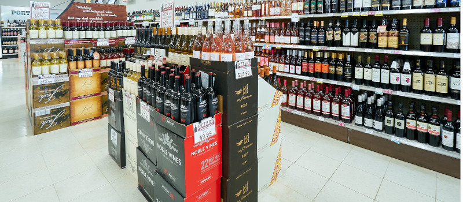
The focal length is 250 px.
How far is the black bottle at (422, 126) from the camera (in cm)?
249.8
